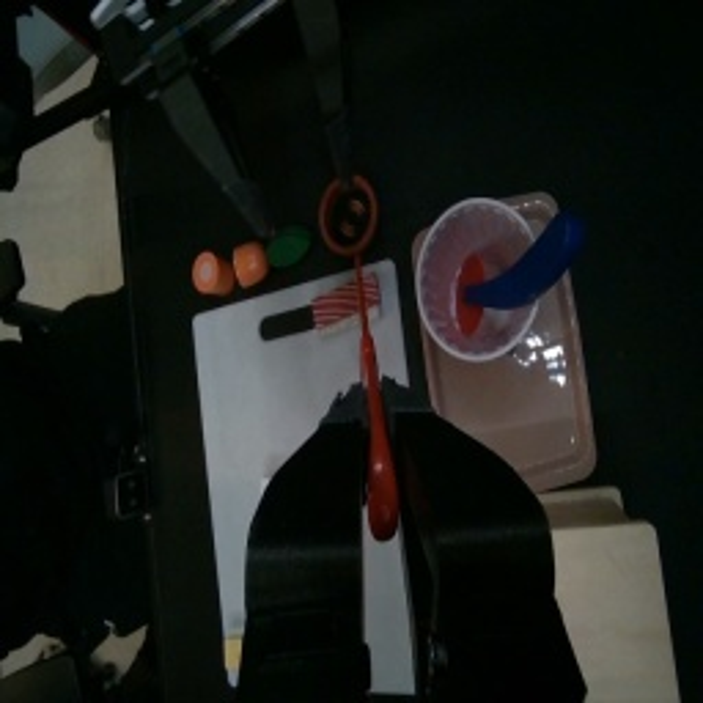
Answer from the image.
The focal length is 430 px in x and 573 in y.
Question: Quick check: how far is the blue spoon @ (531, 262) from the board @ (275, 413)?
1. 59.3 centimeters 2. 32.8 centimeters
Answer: 2

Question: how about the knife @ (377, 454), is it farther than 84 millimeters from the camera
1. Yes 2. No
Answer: 1

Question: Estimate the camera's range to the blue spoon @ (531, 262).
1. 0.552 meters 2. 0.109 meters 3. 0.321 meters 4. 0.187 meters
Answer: 3

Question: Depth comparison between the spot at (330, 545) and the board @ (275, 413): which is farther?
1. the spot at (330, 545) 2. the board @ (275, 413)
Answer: 2

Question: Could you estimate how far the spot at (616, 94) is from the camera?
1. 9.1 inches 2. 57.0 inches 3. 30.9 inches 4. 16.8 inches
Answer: 4

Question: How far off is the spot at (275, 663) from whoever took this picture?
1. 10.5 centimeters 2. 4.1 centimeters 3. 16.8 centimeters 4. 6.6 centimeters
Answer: 4

